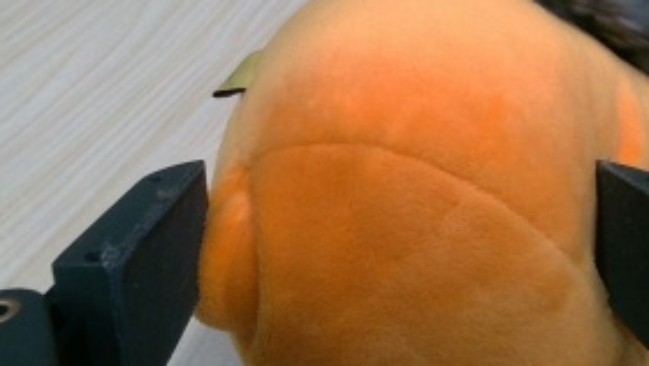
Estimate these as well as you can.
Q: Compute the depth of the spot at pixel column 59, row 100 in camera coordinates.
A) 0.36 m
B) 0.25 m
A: B)
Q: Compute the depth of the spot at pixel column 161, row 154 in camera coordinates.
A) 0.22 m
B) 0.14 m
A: A)
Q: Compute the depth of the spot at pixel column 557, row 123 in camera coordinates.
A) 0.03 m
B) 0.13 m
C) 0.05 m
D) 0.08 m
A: D)
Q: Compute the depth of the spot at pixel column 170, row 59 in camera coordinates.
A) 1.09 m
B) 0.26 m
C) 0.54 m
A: B)
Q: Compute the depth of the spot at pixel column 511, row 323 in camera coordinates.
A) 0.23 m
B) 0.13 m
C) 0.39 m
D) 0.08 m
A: D)
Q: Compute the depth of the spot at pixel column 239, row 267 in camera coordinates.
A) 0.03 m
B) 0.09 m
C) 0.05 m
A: B)
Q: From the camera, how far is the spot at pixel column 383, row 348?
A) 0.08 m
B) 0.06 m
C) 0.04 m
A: A)
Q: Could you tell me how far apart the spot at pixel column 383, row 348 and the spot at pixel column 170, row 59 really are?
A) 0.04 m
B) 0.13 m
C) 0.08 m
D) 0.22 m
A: D)
